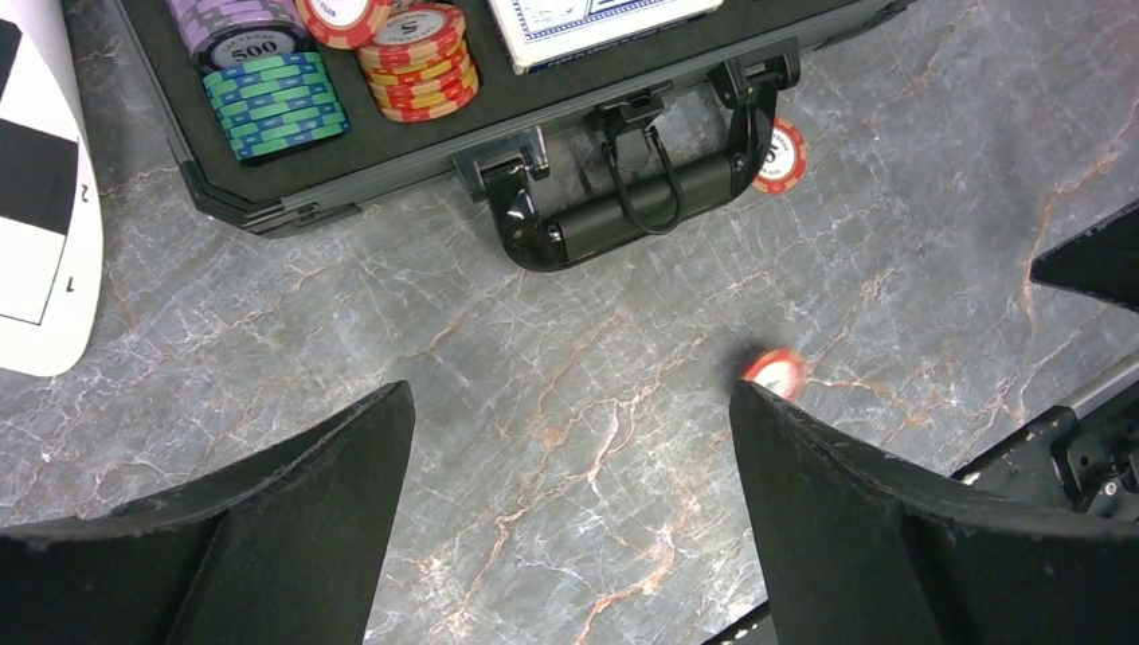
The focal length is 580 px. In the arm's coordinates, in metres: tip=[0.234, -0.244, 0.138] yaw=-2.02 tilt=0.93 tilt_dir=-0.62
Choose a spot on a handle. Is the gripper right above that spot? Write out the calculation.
Handle: at (551, 242)
Going straight down, the gripper lands at: (514, 371)
Gap right in the image ≈ 0.013 m
Gap up in the image ≈ 0.056 m
Image right, in the arm's axes = (cos(yaw), sin(yaw)) = (cos(-2.02), sin(-2.02)) = (-0.434, -0.901)
Image up, in the arm's axes = (-sin(yaw), cos(yaw)) = (0.901, -0.434)
Move = gap right * image right + gap up * image up = 0.013 * (-0.434, -0.901) + 0.056 * (0.901, -0.434) = (0.045, -0.036) m
New position = tip + move = (0.234, -0.244) + (0.045, -0.036) = (0.279, -0.280) m
Distance to move = sqrt(0.045^2 + (-0.036)^2) = 0.058 m
Lined up (within 0.02 m)? 0.058 >= 0.02, so no
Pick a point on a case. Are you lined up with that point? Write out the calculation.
Case: at (734, 50)
Going straight down, the gripper lands at: (514, 371)
Gap right in the image ≈ 0.085 m
Gap up in the image ≈ 0.133 m
Image right, in the arm's axes = (cos(yaw), sin(yaw)) = (cos(-2.02), sin(-2.02)) = (-0.434, -0.901)
Image up, in the arm's axes = (-sin(yaw), cos(yaw)) = (0.901, -0.434)
Move = gap right * image right + gap up * image up = 0.085 * (-0.434, -0.901) + 0.133 * (0.901, -0.434) = (0.083, -0.134) m
New position = tip + move = (0.234, -0.244) + (0.083, -0.134) = (0.317, -0.378) m
Distance to move = sqrt(0.083^2 + (-0.134)^2) = 0.158 m
Lined up (within 0.02 m)? 0.158 >= 0.02, so no
